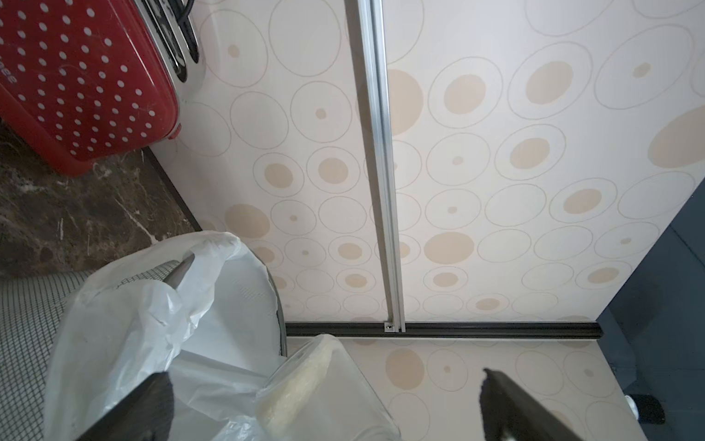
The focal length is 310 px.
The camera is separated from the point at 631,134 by 52.3 cm.
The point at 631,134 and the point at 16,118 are 83.1 cm apart.
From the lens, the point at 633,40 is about 43.2 cm away.
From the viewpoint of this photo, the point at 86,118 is 31.7 cm away.
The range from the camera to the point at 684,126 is 51.1 cm.
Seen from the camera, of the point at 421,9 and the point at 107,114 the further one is the point at 421,9.
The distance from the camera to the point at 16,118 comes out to 30.2 cm.
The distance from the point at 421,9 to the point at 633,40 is 27.9 cm.
